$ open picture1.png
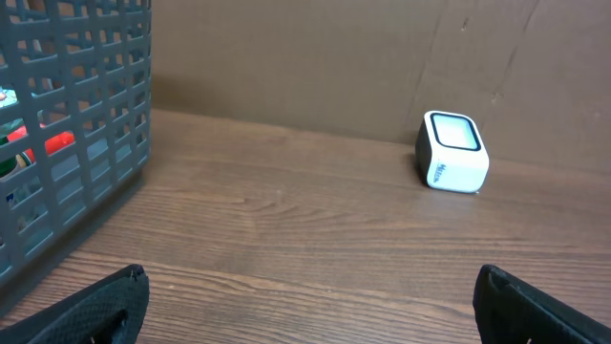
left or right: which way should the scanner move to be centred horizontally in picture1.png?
left

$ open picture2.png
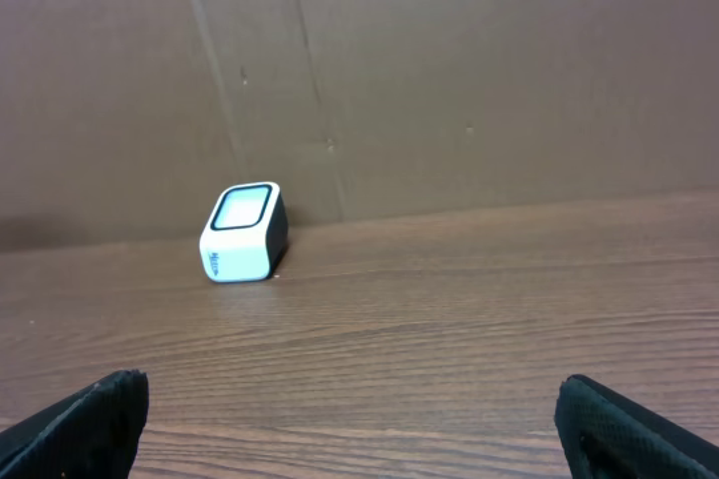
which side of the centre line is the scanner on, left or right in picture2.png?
left

